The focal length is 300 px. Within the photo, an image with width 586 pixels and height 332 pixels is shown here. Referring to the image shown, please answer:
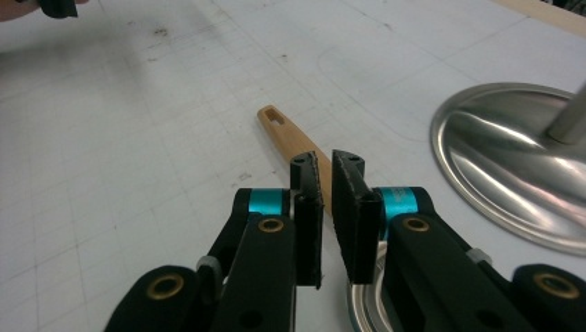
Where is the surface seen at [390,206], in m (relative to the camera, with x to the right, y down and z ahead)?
(0.026, 0.011, 0.080)

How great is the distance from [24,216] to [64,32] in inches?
10.53

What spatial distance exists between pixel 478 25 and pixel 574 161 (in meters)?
0.189

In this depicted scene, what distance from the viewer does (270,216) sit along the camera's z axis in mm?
74

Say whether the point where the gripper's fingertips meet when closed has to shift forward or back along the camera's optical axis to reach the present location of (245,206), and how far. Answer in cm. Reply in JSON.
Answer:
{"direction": "back", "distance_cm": 2.6}

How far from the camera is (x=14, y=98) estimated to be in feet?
0.933

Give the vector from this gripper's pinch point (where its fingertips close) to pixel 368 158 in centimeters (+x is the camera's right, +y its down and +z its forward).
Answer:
(4.4, -1.2, 9.8)

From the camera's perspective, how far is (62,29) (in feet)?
1.197

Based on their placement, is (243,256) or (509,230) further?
(509,230)

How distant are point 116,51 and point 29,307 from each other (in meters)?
0.260

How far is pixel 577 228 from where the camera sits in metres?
0.164

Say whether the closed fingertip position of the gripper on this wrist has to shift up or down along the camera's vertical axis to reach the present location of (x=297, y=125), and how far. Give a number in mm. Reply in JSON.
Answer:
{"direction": "up", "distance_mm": 38}

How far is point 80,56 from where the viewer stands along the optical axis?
32.4 centimetres

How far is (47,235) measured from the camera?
191 mm

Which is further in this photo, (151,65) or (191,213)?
(151,65)

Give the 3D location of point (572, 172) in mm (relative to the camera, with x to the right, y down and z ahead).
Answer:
(166, 4, 176)

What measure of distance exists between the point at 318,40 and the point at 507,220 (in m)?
0.232

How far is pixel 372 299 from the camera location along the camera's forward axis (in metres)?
0.151

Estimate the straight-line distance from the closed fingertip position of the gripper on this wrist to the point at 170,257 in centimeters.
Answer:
11.2

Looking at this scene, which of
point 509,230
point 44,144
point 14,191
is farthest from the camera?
point 44,144

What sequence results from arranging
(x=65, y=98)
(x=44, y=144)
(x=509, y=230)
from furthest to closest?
(x=65, y=98), (x=44, y=144), (x=509, y=230)

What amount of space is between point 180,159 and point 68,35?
0.889 ft

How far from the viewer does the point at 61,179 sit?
0.219m

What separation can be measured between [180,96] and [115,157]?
0.253 feet

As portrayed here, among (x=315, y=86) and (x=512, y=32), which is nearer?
(x=315, y=86)

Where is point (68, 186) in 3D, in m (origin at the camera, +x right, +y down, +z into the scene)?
(-0.161, 0.015, 0.215)

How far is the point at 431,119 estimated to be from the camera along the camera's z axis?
9.01 inches
